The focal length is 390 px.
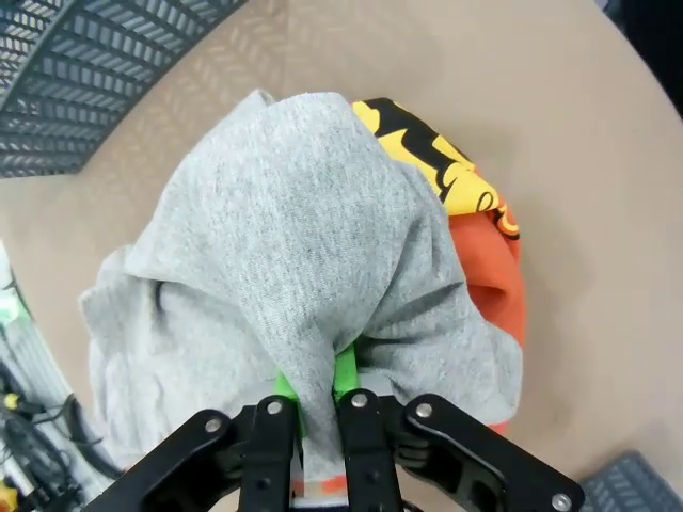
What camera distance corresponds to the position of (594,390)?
22.5cm

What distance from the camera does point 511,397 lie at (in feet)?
0.450

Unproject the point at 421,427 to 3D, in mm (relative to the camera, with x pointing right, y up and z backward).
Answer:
(21, -42, -93)

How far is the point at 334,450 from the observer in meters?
0.114

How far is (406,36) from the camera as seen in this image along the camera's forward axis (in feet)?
0.740

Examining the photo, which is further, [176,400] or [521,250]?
[521,250]

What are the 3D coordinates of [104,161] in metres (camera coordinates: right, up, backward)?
(-0.210, 0.093, -0.291)

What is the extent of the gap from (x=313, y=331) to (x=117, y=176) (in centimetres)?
27.0

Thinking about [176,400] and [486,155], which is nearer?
[176,400]

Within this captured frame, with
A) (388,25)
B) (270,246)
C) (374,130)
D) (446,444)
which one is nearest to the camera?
(446,444)

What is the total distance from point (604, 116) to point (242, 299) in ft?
0.812

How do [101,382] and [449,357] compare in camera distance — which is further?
[101,382]

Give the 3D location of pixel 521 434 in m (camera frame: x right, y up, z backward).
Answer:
(0.129, -0.121, -0.240)

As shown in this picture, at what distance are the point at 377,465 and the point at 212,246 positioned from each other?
8.3cm

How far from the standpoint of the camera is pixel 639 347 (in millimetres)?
214

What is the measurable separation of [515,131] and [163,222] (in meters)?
0.209

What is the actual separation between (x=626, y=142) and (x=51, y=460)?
1.041 metres

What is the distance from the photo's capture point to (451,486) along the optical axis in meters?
0.091

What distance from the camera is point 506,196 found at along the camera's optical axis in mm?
226

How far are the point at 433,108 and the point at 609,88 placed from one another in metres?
0.128

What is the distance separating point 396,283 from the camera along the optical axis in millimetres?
127

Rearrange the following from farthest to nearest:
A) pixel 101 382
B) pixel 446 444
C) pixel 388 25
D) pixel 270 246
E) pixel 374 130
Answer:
pixel 388 25 > pixel 101 382 > pixel 374 130 > pixel 270 246 > pixel 446 444

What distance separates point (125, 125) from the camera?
0.923 ft
